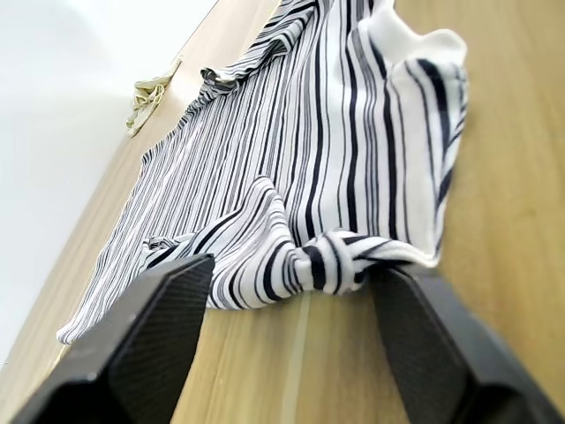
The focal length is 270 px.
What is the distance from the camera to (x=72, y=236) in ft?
2.035

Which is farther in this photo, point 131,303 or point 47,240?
point 47,240

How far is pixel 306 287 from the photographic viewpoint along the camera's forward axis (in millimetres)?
95

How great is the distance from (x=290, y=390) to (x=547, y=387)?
84mm

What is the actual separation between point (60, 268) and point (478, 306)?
0.696 m

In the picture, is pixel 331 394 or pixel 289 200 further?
pixel 289 200

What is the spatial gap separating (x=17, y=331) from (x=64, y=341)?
43.3cm

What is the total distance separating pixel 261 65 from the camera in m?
0.276

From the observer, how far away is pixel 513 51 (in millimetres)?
110

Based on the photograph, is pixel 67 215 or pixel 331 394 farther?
pixel 67 215

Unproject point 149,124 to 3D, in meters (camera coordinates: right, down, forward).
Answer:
(-0.306, -0.235, 0.591)

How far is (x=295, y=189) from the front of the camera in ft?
0.441

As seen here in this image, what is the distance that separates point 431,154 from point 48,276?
0.780 metres

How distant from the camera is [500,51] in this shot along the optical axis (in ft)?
0.372

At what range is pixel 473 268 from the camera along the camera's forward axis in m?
0.088

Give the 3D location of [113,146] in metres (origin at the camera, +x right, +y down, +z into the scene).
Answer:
(-0.497, -0.240, 0.763)

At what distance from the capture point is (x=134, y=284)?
70 millimetres

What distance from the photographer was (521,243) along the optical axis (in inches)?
3.27

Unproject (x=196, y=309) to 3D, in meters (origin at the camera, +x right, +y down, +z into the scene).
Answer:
(-0.029, 0.025, 0.086)

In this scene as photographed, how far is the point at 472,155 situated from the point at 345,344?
88mm

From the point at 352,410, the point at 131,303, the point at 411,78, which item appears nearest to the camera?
the point at 131,303

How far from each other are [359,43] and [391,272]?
0.144 meters

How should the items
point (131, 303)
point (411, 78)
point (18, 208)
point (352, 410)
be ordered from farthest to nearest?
point (18, 208) → point (411, 78) → point (352, 410) → point (131, 303)
